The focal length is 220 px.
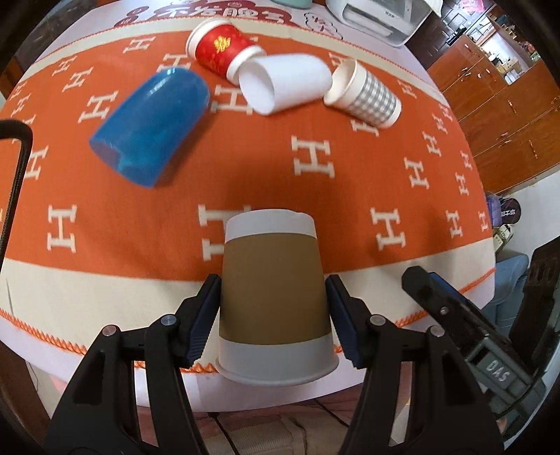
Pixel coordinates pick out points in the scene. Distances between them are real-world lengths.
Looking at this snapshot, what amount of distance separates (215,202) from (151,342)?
134mm

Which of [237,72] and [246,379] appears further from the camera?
[237,72]

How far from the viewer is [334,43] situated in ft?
1.039

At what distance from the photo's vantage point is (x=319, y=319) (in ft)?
0.307

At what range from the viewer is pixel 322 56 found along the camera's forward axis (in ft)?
0.940

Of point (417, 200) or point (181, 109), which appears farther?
point (417, 200)

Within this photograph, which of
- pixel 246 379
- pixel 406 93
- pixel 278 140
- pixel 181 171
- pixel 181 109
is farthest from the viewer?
pixel 406 93

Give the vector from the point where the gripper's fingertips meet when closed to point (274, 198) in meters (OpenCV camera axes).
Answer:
(-0.001, -0.055, 0.065)

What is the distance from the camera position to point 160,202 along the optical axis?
16.8 cm

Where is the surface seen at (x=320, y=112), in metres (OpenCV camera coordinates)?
(0.057, -0.135, 0.241)

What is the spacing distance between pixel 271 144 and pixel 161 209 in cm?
12.3

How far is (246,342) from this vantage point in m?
0.084

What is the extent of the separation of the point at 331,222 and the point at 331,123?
0.415 ft

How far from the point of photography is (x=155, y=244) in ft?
0.521

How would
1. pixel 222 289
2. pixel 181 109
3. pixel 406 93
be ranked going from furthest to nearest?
pixel 406 93, pixel 181 109, pixel 222 289

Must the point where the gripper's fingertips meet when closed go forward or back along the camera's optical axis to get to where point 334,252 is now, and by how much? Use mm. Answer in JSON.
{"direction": "forward", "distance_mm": 67}

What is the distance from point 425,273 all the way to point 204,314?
0.131m

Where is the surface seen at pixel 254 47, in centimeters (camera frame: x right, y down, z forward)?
(-2.2, -18.6, 17.7)

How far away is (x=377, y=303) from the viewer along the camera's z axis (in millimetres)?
197

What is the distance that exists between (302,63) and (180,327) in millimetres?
248

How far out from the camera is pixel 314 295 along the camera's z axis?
98 millimetres

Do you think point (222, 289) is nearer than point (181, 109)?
Yes

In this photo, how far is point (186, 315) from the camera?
0.081 m

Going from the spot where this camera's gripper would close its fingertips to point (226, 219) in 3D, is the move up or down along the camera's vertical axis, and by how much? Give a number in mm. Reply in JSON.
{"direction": "up", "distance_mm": 35}

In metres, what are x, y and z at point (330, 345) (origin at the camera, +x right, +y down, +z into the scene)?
(0.028, 0.063, 0.092)

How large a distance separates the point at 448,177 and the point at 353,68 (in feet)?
0.878

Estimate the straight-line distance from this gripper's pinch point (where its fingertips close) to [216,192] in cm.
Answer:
9.4
